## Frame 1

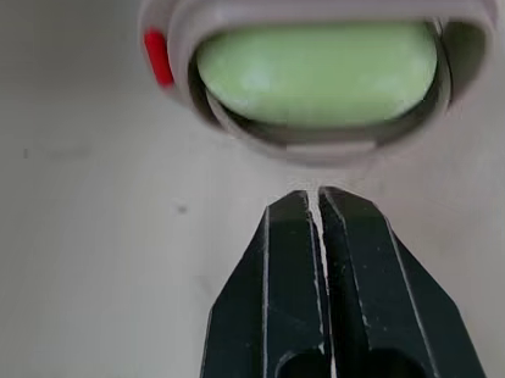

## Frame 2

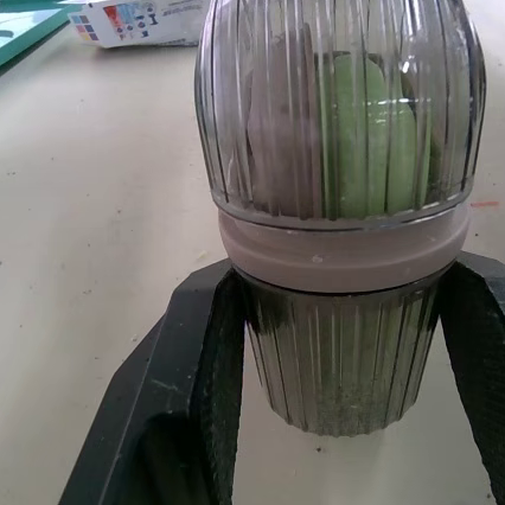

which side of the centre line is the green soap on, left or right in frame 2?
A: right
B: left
A
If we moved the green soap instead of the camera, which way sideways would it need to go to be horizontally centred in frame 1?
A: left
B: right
A
